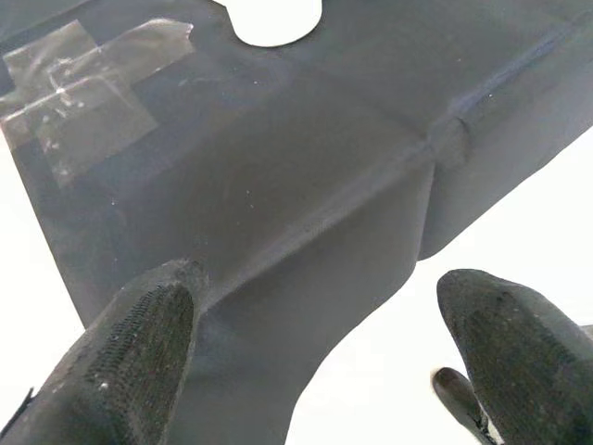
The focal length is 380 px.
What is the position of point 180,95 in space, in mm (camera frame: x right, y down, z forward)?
(-76, -81, 238)

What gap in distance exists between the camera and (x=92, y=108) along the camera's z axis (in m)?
0.251

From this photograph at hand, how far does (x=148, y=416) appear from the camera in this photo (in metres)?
0.065

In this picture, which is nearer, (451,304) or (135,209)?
(451,304)

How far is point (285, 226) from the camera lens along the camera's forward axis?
0.188 m

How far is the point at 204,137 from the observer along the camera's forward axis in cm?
21.7

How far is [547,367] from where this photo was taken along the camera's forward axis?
6.3 cm

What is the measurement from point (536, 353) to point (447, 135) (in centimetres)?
16.1

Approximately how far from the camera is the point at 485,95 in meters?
0.210

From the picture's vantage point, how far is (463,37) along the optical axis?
9.01 inches

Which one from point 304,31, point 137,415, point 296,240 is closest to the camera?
point 137,415

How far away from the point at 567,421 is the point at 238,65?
0.241 metres

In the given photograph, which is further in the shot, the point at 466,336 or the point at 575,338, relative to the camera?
the point at 466,336

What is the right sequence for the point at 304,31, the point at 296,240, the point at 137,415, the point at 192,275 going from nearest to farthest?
the point at 137,415 < the point at 192,275 < the point at 296,240 < the point at 304,31

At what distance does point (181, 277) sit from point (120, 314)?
0.016m

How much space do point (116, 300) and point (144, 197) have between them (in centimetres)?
14.5

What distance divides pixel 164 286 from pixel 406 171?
15.6 cm

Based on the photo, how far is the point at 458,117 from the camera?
0.206 m

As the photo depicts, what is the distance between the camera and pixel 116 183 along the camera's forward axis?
21.4 centimetres

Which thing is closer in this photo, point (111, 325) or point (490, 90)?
point (111, 325)

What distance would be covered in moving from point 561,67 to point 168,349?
0.266 metres

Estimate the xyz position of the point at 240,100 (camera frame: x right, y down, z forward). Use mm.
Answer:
(-36, -75, 227)

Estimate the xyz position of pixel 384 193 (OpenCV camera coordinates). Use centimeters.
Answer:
(4.5, -1.6, 19.9)
